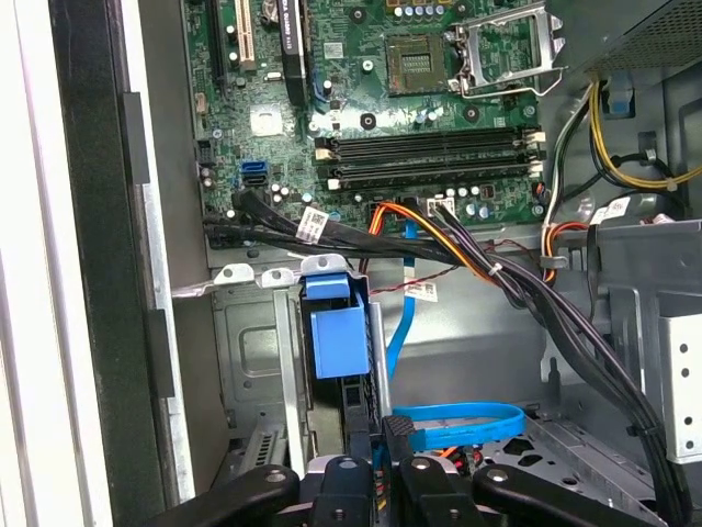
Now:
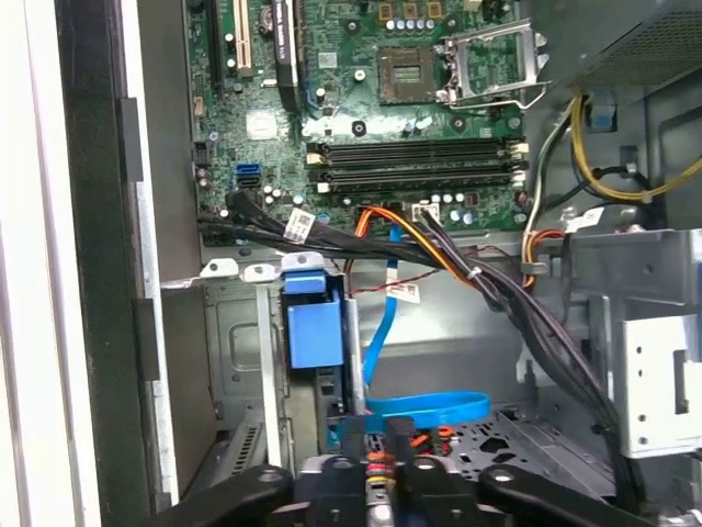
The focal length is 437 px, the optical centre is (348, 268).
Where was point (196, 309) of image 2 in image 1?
[205, 314]
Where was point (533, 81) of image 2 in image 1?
[549, 67]
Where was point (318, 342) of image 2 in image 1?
[343, 349]
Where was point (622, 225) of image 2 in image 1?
[643, 215]
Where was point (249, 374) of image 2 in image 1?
[261, 380]
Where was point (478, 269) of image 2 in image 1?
[499, 265]
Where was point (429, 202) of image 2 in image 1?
[444, 196]
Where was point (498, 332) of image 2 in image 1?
[518, 328]
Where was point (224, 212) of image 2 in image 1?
[230, 212]
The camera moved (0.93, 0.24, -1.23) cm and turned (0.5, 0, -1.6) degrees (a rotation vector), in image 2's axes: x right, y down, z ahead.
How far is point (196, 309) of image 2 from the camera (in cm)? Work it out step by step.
Match in image 1: (205, 314)
Lens distortion: small
Corrected for the turn = (205, 314) rotated by (-0.5, 0, 1.6) degrees = (204, 314)
Disparity in x = 204 - 196 = 8 px, too small to triangulate
Depth ≈ 30.7 cm
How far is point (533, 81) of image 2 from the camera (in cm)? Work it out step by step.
Match in image 1: (549, 67)
Lens distortion: small
Corrected for the turn = (549, 67) rotated by (-0.5, 0, 1.6) degrees = (554, 77)
Disparity in x = 554 - 533 = 21 px
Pixels from centre = 554 - 348 = 206 px
Depth = (focal length · move right - pixels from centre · move ahead) / disparity = (437 · 0.93 - 206 · (-1.23)) / 21 = (406.41 - (-253.38)) / 21 = 659.79 / 21 = 31.4 cm
